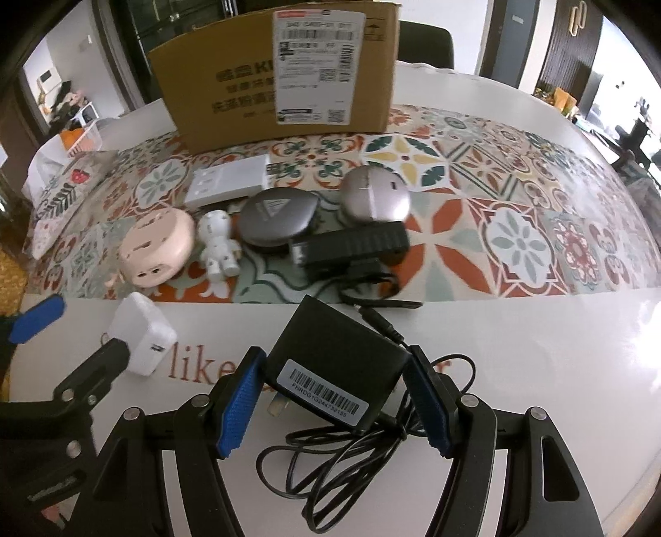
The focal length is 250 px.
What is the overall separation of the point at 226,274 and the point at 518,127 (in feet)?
1.547

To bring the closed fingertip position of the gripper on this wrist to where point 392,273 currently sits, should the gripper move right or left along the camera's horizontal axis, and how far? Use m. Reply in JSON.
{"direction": "right", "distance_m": 0.033}

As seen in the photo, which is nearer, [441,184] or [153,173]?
[441,184]

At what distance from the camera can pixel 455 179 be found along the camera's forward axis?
0.682 feet

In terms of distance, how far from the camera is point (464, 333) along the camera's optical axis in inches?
5.75

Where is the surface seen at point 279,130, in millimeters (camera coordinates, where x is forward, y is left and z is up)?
(231, 59, 164)

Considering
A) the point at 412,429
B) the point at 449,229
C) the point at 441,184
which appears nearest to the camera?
the point at 412,429

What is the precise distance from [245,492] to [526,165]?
1.376ft

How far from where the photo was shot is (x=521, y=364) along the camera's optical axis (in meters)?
0.133

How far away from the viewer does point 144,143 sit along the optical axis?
29.6cm

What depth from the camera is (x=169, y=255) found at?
0.146 meters

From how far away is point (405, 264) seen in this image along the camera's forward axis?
0.555 feet

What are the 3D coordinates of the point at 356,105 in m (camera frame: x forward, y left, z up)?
(0.208, -0.023, 0.179)

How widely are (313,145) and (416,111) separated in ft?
0.541

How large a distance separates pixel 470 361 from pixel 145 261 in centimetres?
22.3

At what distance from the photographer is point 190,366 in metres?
0.143

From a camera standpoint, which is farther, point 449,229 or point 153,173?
point 153,173

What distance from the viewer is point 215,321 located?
15.7 centimetres

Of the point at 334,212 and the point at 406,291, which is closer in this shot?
the point at 406,291

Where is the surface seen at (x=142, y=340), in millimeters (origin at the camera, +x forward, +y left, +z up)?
(121, 117, -34)

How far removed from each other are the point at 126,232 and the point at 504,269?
0.358 metres

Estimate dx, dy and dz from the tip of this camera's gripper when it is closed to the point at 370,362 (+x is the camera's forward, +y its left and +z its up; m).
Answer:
(-0.033, -0.013, 0.006)

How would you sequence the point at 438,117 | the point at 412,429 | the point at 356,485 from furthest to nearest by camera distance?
1. the point at 438,117
2. the point at 412,429
3. the point at 356,485

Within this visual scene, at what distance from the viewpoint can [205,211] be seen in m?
0.198

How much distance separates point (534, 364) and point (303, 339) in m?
0.160

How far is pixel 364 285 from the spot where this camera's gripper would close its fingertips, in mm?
53

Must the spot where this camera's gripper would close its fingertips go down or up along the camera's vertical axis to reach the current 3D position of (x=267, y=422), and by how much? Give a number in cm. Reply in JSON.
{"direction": "down", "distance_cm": 4.3}
